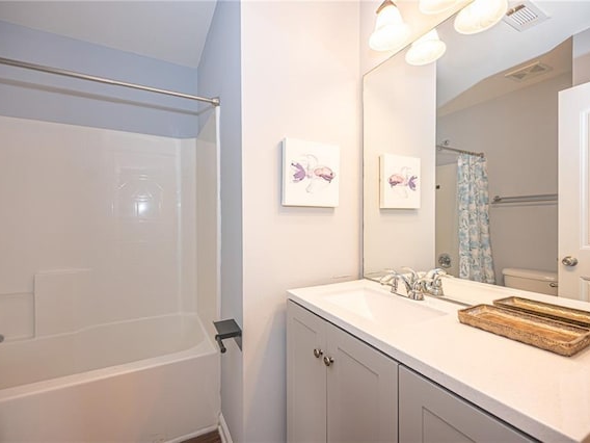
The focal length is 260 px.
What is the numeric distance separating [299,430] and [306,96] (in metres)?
1.52

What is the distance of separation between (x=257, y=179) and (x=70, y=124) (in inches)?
66.1

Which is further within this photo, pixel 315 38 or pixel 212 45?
pixel 212 45

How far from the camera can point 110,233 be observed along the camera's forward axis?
6.53 ft

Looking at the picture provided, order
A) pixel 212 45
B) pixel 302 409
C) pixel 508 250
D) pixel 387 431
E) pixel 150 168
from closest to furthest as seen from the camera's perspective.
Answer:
pixel 387 431 < pixel 508 250 < pixel 302 409 < pixel 212 45 < pixel 150 168

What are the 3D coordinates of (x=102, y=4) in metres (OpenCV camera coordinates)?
(-1.20, -1.35, 1.60)

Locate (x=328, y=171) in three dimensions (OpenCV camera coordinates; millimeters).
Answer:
(170, -258, 1345)

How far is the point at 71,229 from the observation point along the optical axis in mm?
1862

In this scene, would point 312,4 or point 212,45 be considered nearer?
point 312,4

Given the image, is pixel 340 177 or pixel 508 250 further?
pixel 340 177

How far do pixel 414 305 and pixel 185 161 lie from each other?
2.05 metres

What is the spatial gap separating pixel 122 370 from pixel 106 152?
156 centimetres

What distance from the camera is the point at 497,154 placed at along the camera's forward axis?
918 millimetres

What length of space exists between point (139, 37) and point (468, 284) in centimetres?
255

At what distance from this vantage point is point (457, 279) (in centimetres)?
107

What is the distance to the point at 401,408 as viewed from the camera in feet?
2.10

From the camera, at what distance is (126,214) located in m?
2.05

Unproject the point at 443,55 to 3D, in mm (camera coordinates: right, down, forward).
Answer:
(625, -702, 1126)

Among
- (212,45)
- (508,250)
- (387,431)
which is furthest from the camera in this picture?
(212,45)

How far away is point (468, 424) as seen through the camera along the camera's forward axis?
512mm

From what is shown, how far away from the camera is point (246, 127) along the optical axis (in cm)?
118

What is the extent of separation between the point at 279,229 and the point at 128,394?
114cm

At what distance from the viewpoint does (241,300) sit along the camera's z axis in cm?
120
